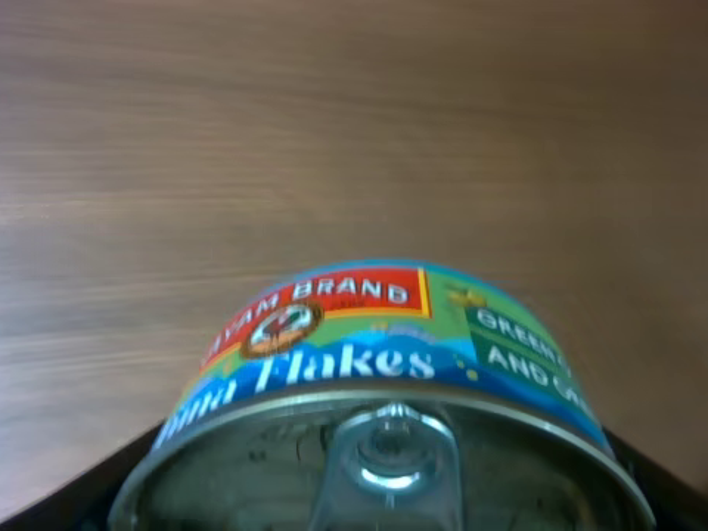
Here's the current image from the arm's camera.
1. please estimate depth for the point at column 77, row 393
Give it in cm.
23.5 centimeters.
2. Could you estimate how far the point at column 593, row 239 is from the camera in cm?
32.5 centimeters.
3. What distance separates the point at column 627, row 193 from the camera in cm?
34.0 centimeters.
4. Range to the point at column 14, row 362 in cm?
23.1 centimeters.
